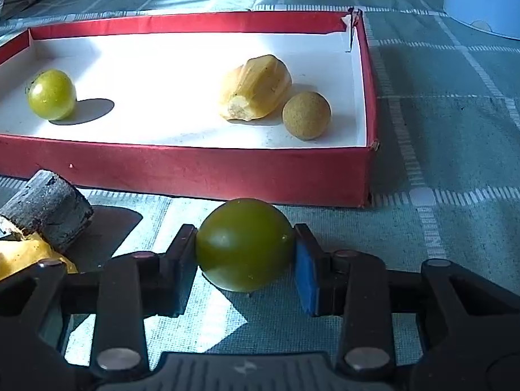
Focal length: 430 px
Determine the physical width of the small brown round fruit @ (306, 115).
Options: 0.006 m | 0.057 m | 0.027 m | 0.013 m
0.027 m
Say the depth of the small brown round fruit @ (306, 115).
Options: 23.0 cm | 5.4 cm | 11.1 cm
23.0 cm
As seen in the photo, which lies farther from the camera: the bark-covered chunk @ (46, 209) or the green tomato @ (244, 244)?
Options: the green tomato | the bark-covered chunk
the bark-covered chunk
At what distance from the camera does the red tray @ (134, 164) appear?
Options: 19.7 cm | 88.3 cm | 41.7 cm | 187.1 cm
19.7 cm
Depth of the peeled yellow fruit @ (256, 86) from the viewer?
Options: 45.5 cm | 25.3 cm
25.3 cm
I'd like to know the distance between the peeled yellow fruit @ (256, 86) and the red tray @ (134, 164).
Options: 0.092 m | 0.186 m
0.092 m
